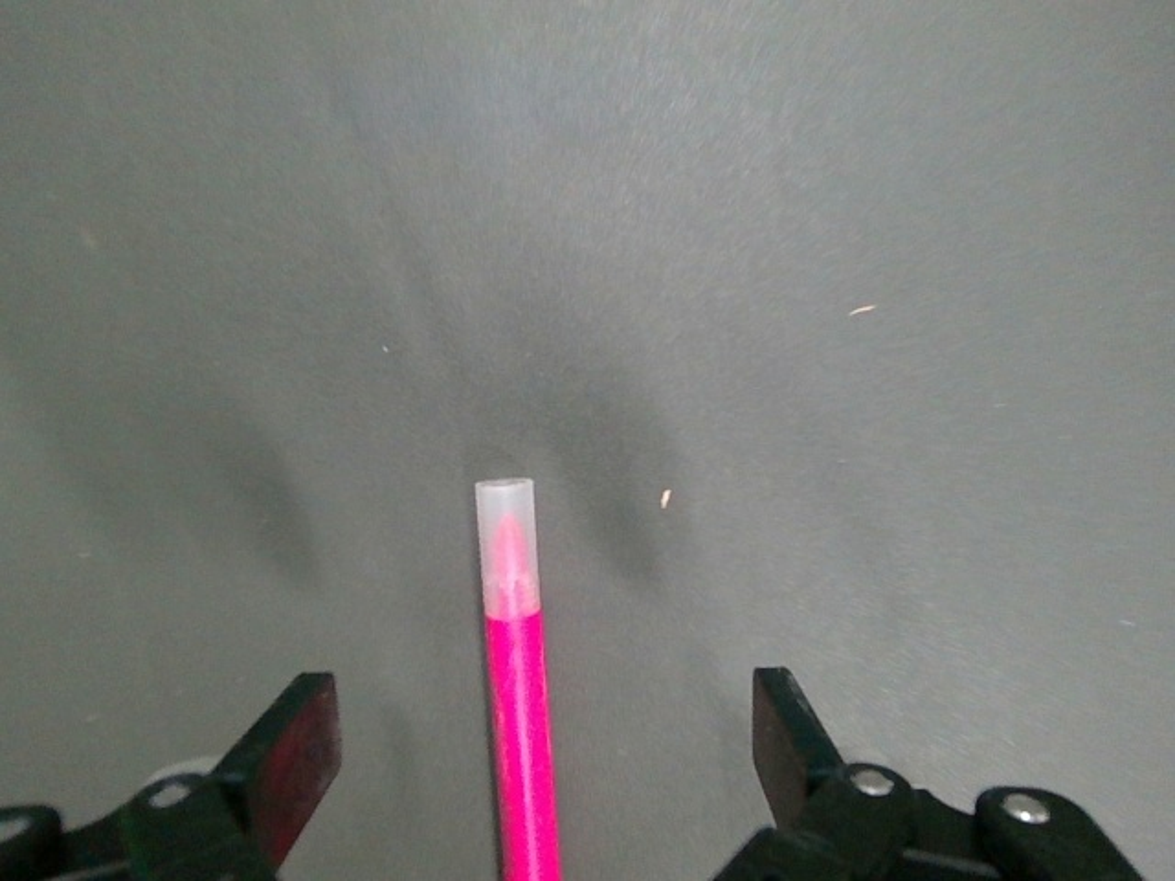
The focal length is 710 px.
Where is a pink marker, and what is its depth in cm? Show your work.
Location: (524, 760)
Edge pixels: (489, 683), (544, 679)
Size in the image = √((544 - 489)² + (683 - 679)²) = 55 px
Physical size ≈ 1.5 cm
Depth = focal length × physical size / size in the image = 710 × 1.5 / 55 = 19.4 cm
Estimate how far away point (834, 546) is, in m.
0.20
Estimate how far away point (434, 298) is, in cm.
19.2
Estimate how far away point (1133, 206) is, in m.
0.18
